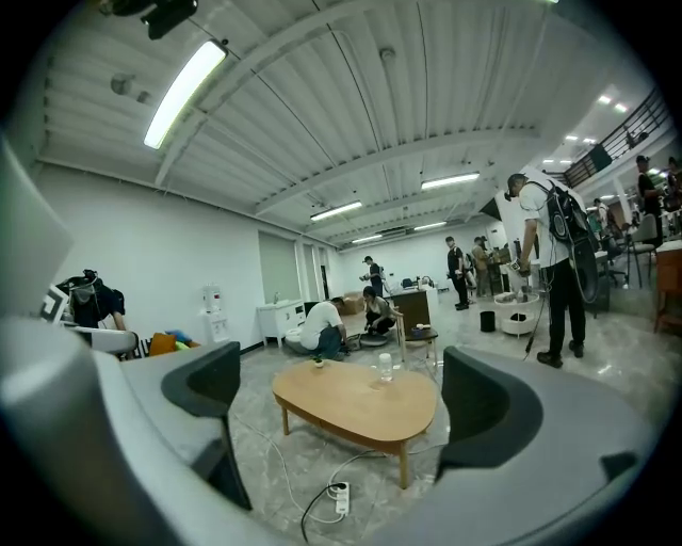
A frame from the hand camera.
**Question:** Say how far pixel 405,162 is from the coffee table at 357,401. (Unit: feet) Roughly is fine. Just the number.
**Answer:** 11

**Question:** Let me know whether pixel 456,272 is farther from the camera than 7 ft. Reply YES or NO.
**Answer:** YES

**Question:** Distance between the plant at 317,363 and pixel 242,366 please
(Unit: feet) Roughly is fine. Just the number.
**Answer:** 6

